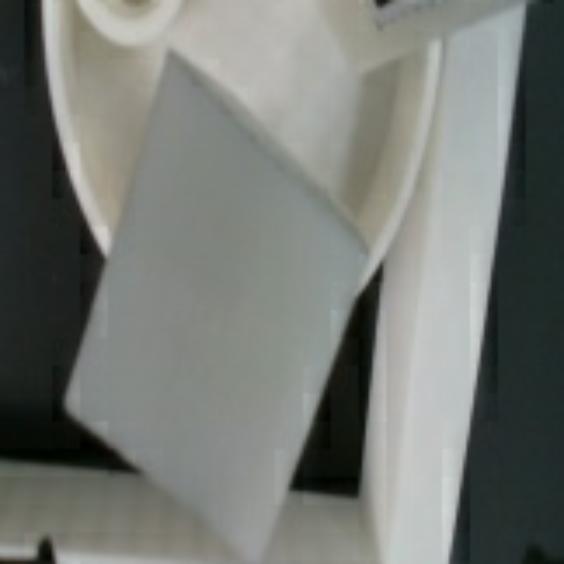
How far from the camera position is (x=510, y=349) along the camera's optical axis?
0.658 ft

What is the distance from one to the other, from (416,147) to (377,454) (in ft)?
0.206

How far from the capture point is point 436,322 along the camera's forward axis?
0.530ft

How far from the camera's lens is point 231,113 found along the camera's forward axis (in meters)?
0.081

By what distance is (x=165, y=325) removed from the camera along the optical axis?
3.32 inches

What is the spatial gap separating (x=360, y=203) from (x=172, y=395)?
0.097 metres

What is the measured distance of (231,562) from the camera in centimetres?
16.7

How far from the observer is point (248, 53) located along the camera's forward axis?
16.4 cm

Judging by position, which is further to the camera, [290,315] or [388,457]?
[388,457]

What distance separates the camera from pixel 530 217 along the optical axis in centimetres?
19.4

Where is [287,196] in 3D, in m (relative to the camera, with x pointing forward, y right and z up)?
(0.084, 0.001, 0.007)

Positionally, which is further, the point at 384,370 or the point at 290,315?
the point at 384,370

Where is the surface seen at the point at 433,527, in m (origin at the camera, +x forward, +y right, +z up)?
(0.173, 0.047, -0.043)

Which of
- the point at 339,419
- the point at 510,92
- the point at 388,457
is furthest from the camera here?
the point at 339,419

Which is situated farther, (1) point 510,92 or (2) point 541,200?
(2) point 541,200

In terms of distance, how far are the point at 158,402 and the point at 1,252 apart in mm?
109

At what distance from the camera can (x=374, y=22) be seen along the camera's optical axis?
12.8 cm

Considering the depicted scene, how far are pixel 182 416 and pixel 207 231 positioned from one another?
0.68 inches

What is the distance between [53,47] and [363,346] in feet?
0.368

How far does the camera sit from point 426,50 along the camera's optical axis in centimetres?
15.0

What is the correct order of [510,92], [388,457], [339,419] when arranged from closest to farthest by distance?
[510,92] → [388,457] → [339,419]

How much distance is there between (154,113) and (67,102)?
0.070 m

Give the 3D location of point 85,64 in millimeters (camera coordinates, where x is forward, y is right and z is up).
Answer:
(149, -54, 34)
